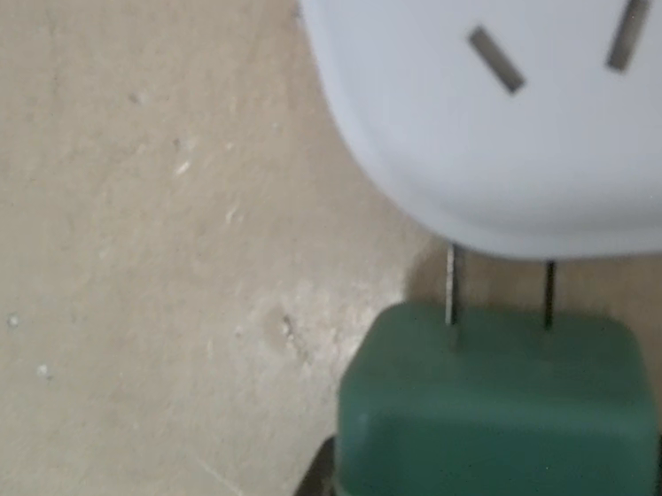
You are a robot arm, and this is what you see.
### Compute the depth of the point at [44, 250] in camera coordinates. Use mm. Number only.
130

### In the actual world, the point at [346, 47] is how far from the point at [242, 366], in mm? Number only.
70

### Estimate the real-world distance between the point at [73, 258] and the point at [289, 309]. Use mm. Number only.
42

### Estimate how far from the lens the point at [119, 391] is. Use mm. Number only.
132

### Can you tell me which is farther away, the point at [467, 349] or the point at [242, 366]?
point at [242, 366]

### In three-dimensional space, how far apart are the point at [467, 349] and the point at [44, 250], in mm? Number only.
84

